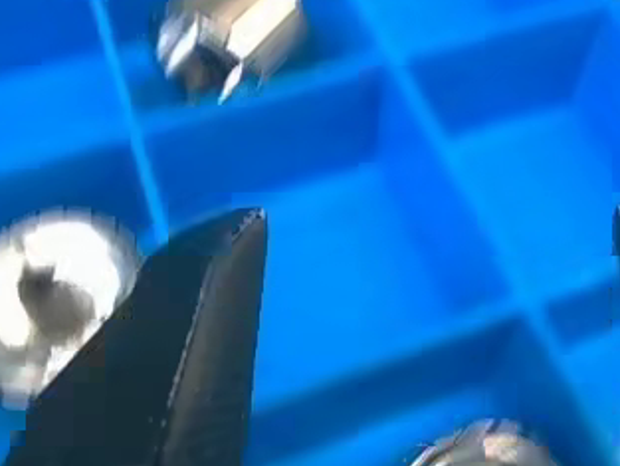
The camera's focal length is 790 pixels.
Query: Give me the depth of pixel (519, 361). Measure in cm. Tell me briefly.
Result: Measured from the camera, pixel (519, 361) is 13.3 cm away.
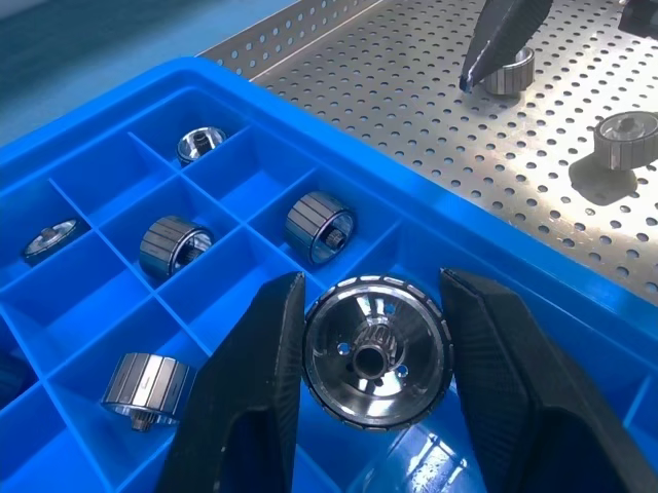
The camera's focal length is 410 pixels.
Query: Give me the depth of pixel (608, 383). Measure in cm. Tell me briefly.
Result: Measured from the camera, pixel (608, 383) is 15.6 cm away.
